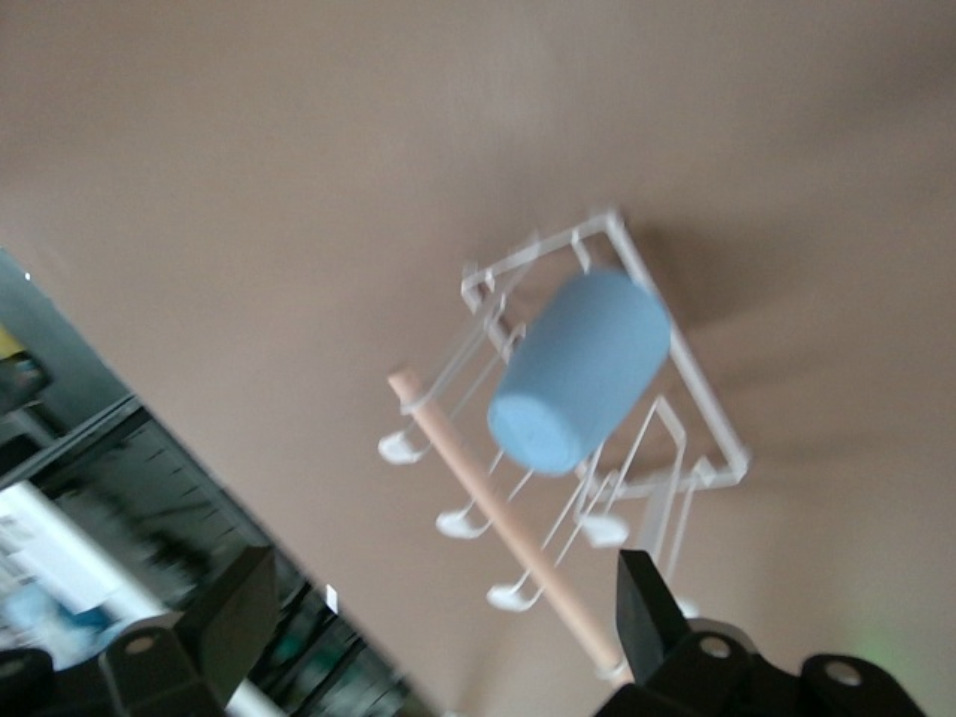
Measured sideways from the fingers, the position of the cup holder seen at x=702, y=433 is 177 millimetres to the right.
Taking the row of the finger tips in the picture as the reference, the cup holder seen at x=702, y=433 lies above it.
